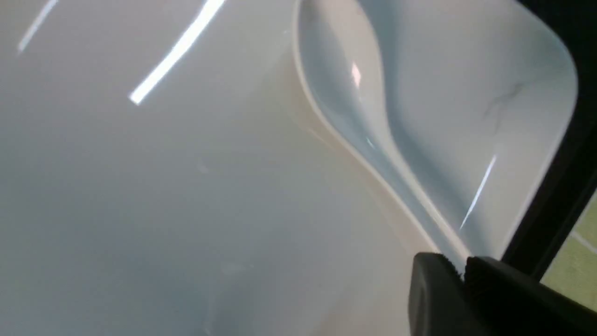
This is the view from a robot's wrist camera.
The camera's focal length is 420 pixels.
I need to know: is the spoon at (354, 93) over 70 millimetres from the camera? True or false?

True

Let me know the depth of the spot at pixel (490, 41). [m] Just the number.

0.190

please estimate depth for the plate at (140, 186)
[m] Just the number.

0.168

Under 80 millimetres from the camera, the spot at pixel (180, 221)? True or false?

False

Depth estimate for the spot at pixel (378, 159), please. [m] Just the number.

0.183

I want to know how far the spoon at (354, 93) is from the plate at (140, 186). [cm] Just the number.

9.7

